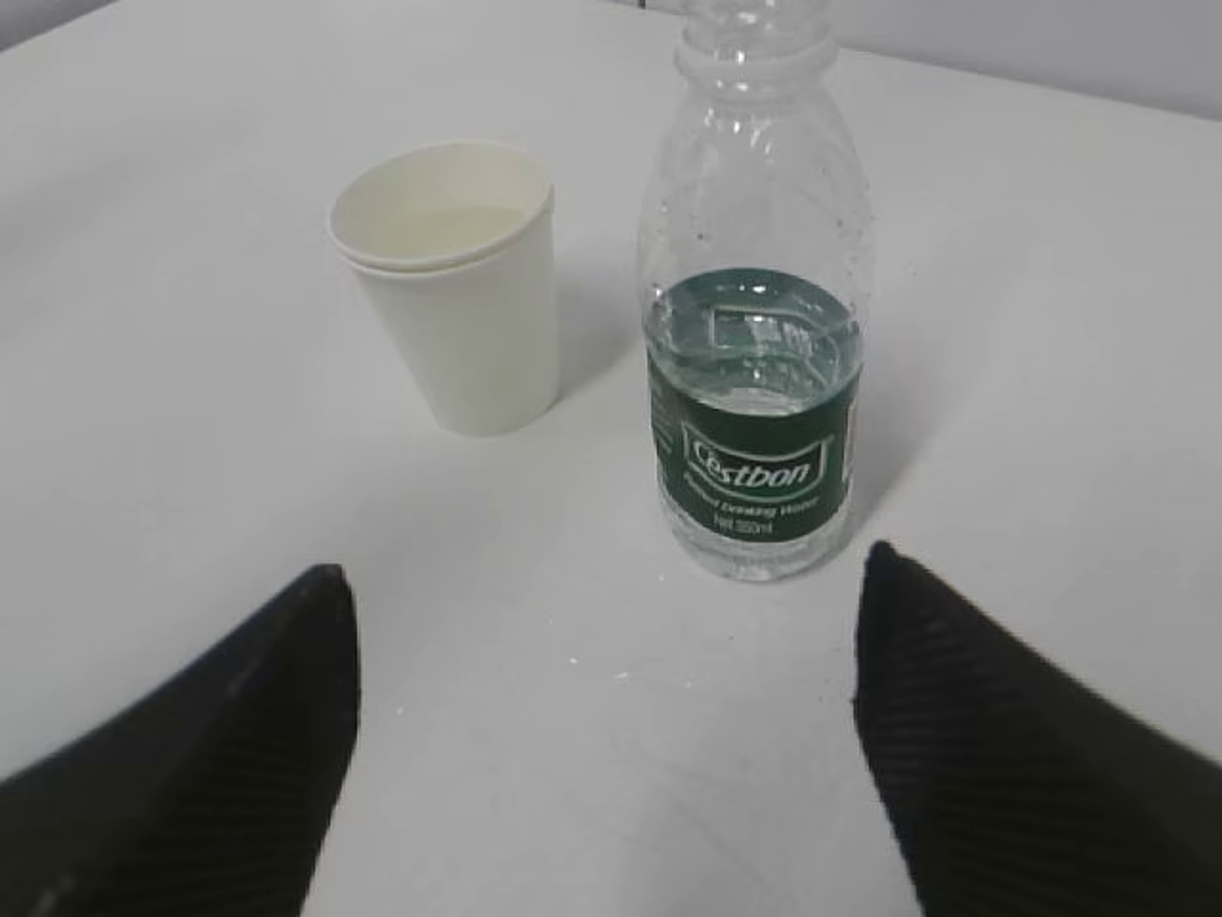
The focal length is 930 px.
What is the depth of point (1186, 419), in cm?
31.7
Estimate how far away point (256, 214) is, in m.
0.495
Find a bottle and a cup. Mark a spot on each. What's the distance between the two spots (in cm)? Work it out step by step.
Bottle: pixel (755, 352), depth ≈ 22.9 cm
Cup: pixel (461, 287), depth ≈ 29.2 cm
Gap in the image plane ≈ 8.6 cm
Depth gap = 29.2 - 22.9 = 6.3 cm
Total distance = √(gap in the image plane² + depth gap²) = √(8.6² + 6.3²) = 10.7 cm
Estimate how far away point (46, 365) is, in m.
0.421
